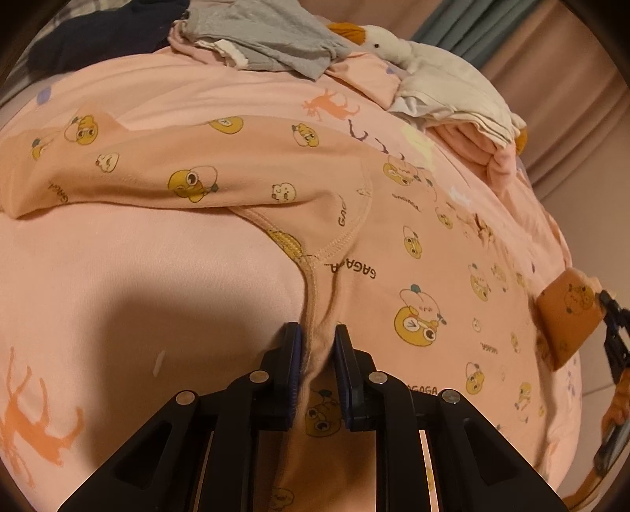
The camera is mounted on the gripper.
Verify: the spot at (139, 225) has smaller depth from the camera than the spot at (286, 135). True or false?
True
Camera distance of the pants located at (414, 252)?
Judging by eye, the pants located at (414, 252) are 16.9 centimeters from the camera.
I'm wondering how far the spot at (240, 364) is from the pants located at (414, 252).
The distance of the pants located at (414, 252) from the spot at (240, 364) is about 14.0 centimeters.
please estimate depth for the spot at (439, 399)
Relative to the camera, the spot at (439, 399) sits at a depth of 6.3 centimeters.
